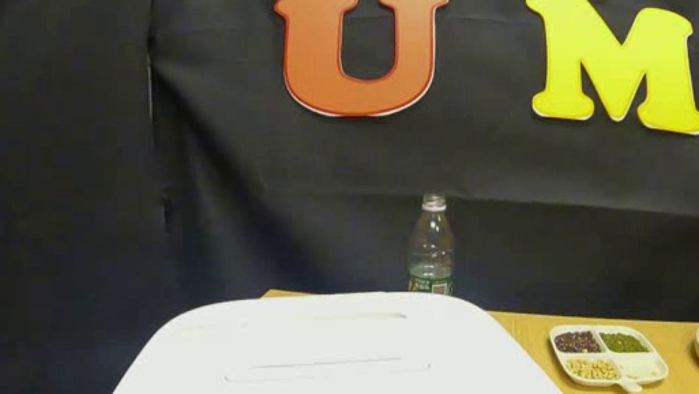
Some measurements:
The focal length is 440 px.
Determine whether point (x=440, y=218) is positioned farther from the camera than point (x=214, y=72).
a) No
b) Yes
a

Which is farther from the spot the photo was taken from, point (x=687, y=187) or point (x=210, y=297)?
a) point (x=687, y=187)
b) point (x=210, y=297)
b

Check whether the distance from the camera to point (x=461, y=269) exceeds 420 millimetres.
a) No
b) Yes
b

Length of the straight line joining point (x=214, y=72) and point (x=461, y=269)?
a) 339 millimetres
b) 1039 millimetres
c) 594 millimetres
c

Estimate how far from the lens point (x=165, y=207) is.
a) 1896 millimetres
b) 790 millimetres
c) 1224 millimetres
b

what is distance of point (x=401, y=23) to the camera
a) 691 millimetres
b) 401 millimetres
a

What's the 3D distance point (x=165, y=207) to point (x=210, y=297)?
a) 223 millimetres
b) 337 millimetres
a

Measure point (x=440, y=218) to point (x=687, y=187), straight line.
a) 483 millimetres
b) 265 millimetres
a

